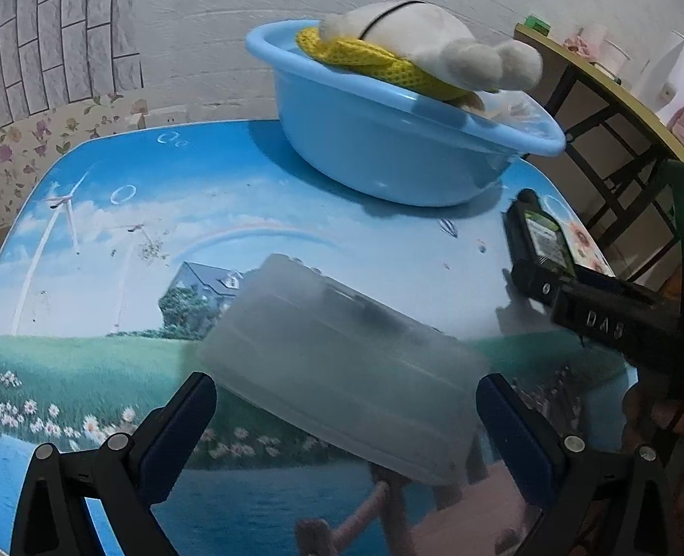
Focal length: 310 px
<question>which is deeper the spot at pixel [557, 174] or the spot at pixel [345, 135]
A: the spot at pixel [557, 174]
B: the spot at pixel [345, 135]</question>
<answer>A</answer>
<question>hey which is further back, the spot at pixel [397, 423] or the spot at pixel [386, 313]
A: the spot at pixel [397, 423]
B: the spot at pixel [386, 313]</question>
<answer>B</answer>
<question>Give the depth of the spot at pixel [239, 180] relative to the camera.
A: 8.0 centimeters
B: 5.0 centimeters
C: 20.4 centimeters
D: 12.8 centimeters</question>
<answer>C</answer>
<question>The spot at pixel [238, 460] is how far from the camera?
A: 10.6 centimeters
B: 5.6 centimeters</question>
<answer>A</answer>
<question>What distance is there between the spot at pixel [238, 460] and the spot at pixel [239, 180]?
A: 46.5 centimeters
B: 28.6 centimeters
C: 17.6 centimeters
D: 10.8 centimeters</question>
<answer>C</answer>
<question>How far back from the lens is the spot at pixel [263, 168]?
A: 14.2 centimeters
B: 21.6 centimeters</question>
<answer>B</answer>
<question>How far would I have to move to get from the spot at pixel [345, 135] to the spot at pixel [397, 423] in a straight line?
A: 9.7 centimeters
B: 24.1 centimeters
C: 6.1 centimeters
D: 15.3 centimeters</question>
<answer>D</answer>
